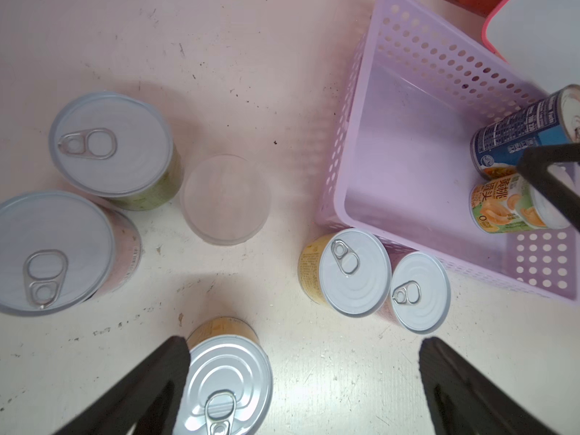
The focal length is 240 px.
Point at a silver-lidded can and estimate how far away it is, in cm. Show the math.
Position in the image: (113, 153)
Edges: (98, 195), (140, 101)
Size in pixels = √((140 − 98)² + (195 − 101)²) = 103 px
Real size ≈ 7.2 cm
Depth = focal length × real size / size in pixels = 240 × 7.2 / 103 = 16.8 cm
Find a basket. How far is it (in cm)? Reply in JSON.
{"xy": [429, 86], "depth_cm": 36.0}
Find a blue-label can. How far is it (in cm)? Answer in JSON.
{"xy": [560, 120], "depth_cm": 28.4}
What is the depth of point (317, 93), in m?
0.307
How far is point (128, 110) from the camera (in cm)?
18.2
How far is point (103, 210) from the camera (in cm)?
16.9
